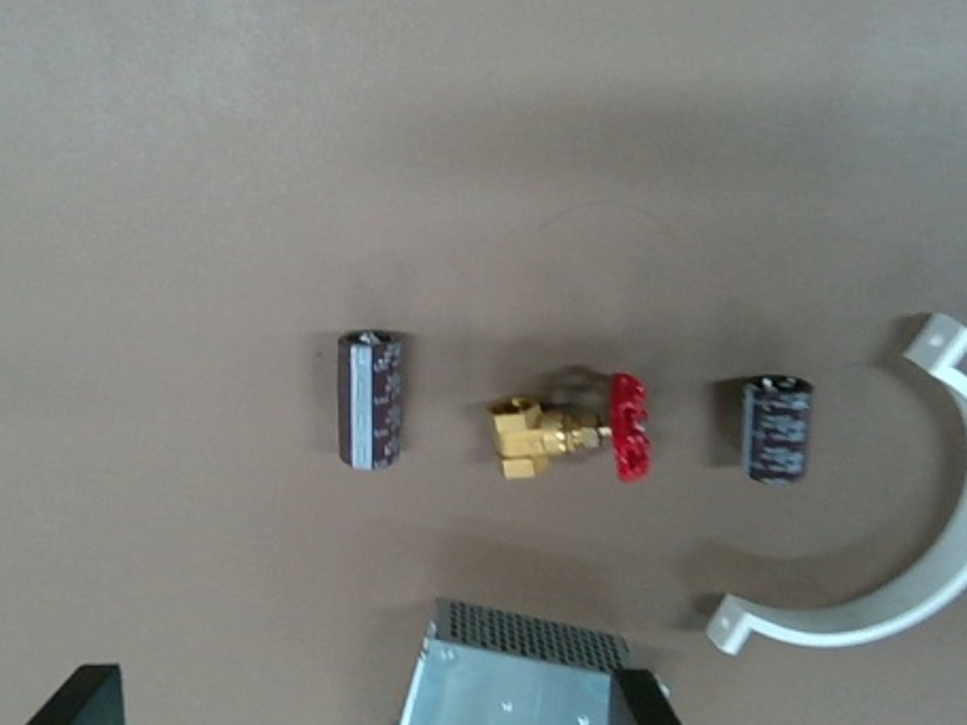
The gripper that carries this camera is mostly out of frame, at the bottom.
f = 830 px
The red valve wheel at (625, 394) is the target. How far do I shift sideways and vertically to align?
Right: 0.105 meters / up: 0.047 meters.
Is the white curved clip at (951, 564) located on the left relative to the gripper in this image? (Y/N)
N.
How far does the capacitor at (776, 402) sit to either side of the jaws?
Right: 0.178 meters.
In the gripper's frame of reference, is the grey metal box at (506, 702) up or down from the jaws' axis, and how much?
Down: 0.118 meters.
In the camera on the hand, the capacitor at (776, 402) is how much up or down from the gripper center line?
Up: 0.043 meters.
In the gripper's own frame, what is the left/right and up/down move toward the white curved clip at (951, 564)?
Right: 0.286 meters / down: 0.044 meters.
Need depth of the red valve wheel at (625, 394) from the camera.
0.376 meters.
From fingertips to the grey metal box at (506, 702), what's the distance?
0.289 meters.
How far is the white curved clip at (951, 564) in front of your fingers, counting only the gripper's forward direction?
0.255 meters.
